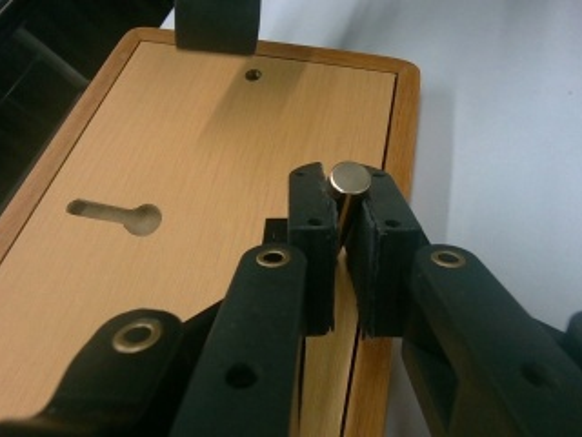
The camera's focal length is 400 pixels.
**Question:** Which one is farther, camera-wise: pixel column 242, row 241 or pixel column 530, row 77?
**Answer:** Pixel column 530, row 77

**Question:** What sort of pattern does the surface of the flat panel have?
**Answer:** It has a fine, light wood-grain pattern.

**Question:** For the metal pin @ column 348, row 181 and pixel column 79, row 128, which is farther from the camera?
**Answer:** Pixel column 79, row 128

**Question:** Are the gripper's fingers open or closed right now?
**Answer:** They are nearly closed, pinched around a small metal piece.

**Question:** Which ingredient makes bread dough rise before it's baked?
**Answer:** Yeast

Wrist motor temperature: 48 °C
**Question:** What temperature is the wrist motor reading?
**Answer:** 48 °C

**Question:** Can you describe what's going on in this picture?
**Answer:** A black two-fingered gripper is reaching over a wooden board or box with a raised, darker border. A small shiny metal piece with a round top is between its fingertips. The wooden item rests on a pale surface, with a dark area in the top left corner.

